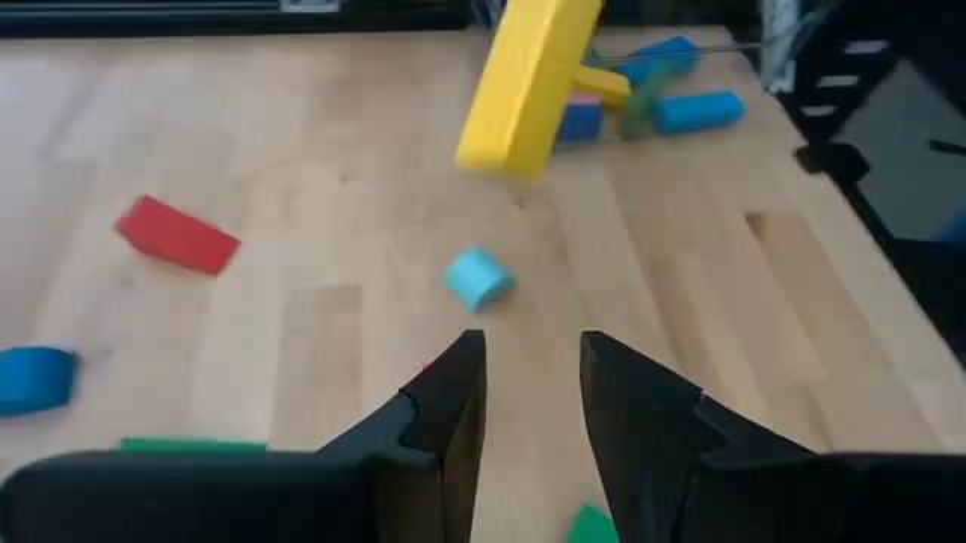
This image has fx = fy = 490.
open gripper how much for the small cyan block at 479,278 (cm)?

3.7

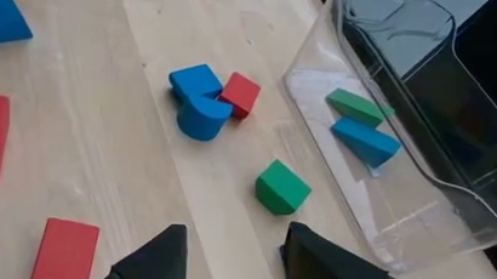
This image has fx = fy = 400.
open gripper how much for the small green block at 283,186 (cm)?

3.9

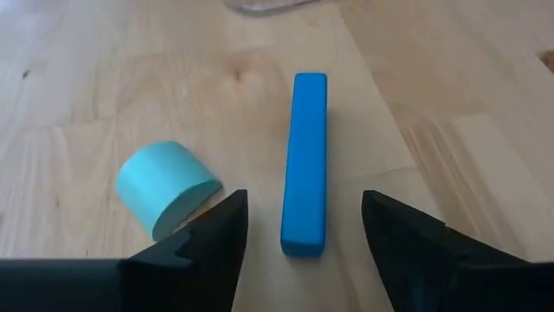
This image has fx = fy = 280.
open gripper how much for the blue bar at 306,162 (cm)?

1.5

